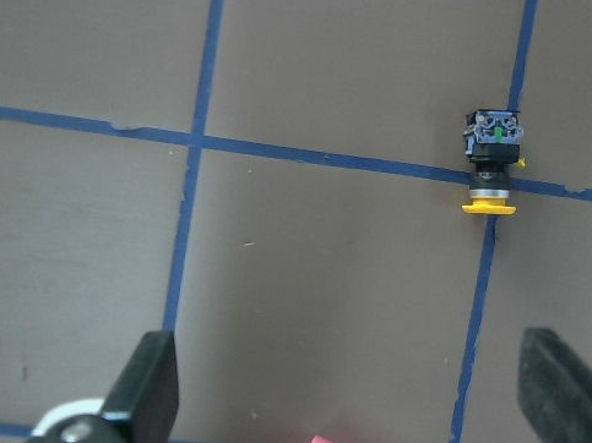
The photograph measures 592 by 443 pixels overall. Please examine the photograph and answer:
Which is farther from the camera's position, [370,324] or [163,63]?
[370,324]

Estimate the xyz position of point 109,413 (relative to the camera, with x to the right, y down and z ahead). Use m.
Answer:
(-0.036, 0.037, 0.111)

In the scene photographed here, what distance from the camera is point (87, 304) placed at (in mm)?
439

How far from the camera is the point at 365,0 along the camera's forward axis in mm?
431

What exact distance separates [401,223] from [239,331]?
152 millimetres

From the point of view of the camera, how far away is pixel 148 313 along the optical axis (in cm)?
44.2

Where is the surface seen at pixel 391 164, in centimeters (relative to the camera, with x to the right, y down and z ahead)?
(7.4, -4.4, 44.4)

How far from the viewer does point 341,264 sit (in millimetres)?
448

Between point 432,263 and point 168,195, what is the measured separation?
0.695ft

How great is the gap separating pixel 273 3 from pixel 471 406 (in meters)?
0.354

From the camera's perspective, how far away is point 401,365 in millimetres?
458

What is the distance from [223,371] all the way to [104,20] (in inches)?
11.02

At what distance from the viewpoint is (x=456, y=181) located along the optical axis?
0.449 meters

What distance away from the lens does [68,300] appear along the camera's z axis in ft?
1.436

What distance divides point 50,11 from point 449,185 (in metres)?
0.326

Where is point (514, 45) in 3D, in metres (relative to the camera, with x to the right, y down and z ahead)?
(0.170, -0.137, 0.442)

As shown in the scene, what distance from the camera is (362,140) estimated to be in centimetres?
44.1

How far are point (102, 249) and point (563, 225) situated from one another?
362mm

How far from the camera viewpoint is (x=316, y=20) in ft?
1.412

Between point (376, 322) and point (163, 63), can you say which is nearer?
point (163, 63)
